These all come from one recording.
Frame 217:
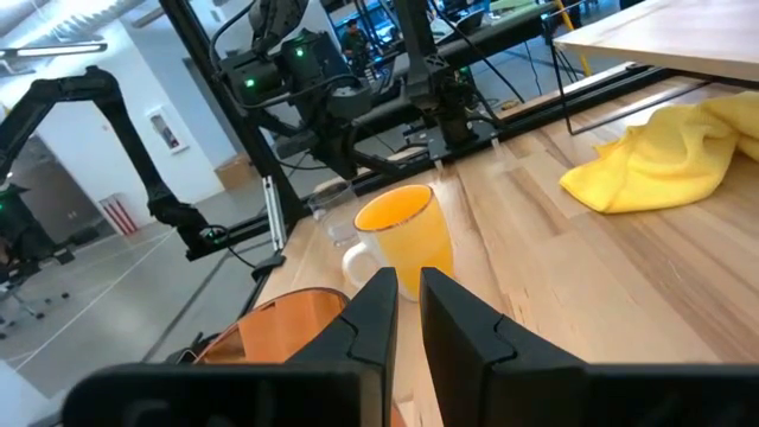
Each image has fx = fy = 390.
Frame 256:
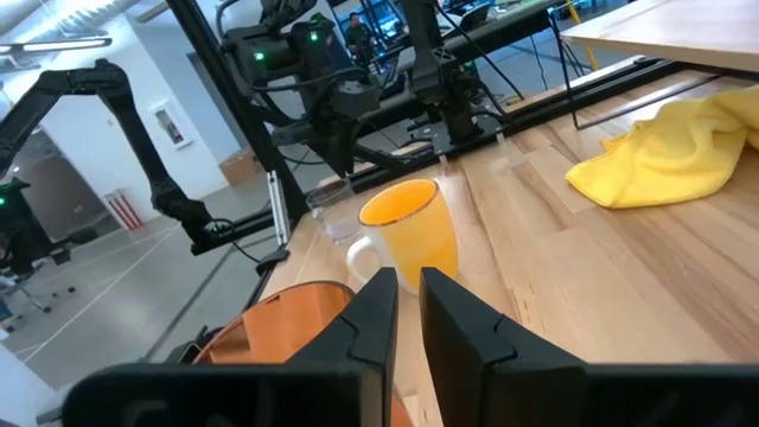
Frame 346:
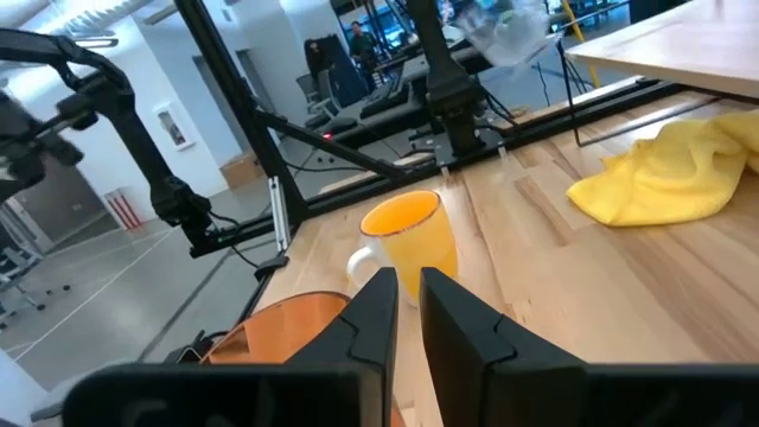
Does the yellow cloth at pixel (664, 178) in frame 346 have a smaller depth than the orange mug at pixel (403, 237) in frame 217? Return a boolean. false
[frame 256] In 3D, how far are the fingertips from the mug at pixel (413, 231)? 24.7 cm
